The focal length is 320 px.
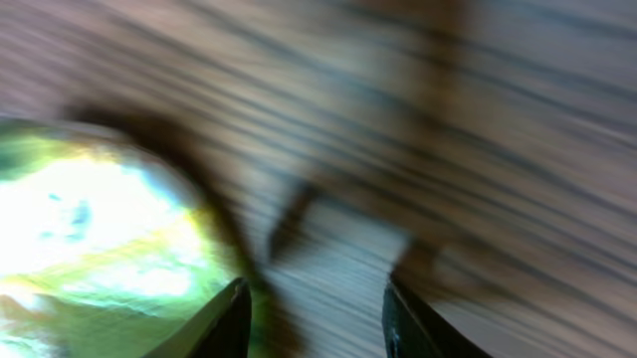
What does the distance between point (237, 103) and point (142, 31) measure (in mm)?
31

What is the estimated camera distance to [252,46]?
79 millimetres

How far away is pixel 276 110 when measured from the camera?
3.30 inches

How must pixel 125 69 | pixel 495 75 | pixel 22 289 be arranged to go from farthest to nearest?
pixel 22 289 → pixel 125 69 → pixel 495 75

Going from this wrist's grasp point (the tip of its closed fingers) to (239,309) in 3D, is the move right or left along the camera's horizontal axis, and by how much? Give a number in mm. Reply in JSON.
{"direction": "left", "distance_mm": 19}

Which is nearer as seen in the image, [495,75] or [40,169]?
[495,75]

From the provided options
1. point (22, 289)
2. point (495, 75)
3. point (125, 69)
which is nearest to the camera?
point (495, 75)

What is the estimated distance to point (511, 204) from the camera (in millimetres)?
78

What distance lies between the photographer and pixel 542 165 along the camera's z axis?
72 mm

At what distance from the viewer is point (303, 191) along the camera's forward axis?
0.299 ft

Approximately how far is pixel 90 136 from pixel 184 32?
4.1cm

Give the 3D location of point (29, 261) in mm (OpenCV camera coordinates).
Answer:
(-95, 28, 106)

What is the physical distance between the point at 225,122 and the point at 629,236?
102mm

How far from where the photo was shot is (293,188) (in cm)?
9.2

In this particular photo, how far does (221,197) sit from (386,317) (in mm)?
60

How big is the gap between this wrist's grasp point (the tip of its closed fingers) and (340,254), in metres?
0.014

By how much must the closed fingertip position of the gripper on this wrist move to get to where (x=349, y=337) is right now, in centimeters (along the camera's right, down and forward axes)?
(1.2, 2.0, 1.5)

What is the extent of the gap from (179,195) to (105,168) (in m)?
0.022

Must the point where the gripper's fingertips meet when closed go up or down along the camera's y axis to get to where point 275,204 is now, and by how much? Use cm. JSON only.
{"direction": "up", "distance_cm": 2.7}

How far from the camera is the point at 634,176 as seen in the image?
6.9 cm

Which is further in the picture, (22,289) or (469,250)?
(22,289)

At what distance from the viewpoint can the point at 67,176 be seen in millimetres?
93

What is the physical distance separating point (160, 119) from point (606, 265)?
0.123 m

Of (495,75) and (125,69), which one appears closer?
(495,75)

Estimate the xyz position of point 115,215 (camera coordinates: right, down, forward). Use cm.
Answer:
(-6.0, 1.1, 9.7)

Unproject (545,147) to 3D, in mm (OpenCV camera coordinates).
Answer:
(51, -7, 71)

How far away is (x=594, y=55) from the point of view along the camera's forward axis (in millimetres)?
62
